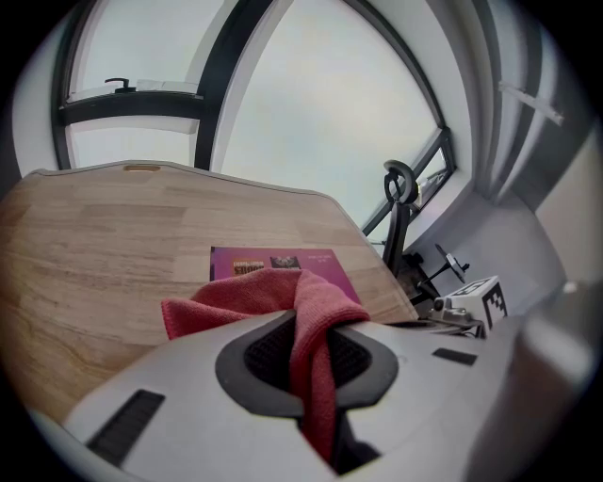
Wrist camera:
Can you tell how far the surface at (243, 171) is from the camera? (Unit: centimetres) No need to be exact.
76

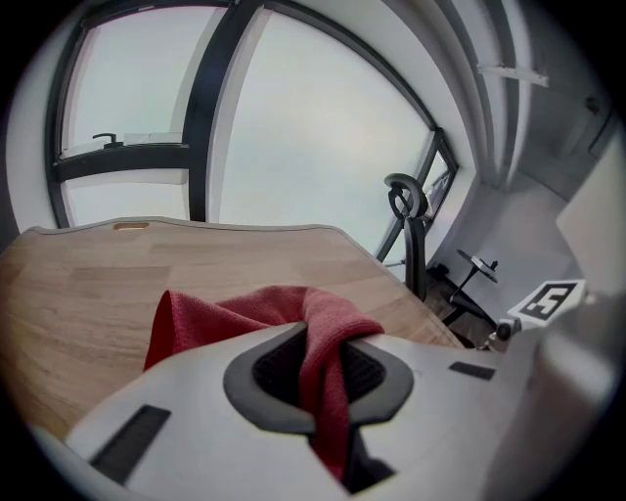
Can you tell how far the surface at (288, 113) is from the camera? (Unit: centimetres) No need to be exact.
58

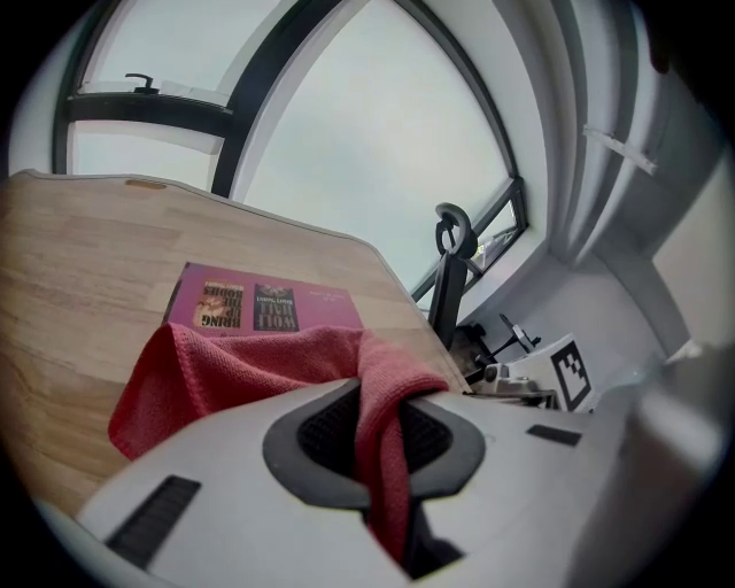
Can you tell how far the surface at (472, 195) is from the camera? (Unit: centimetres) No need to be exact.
114

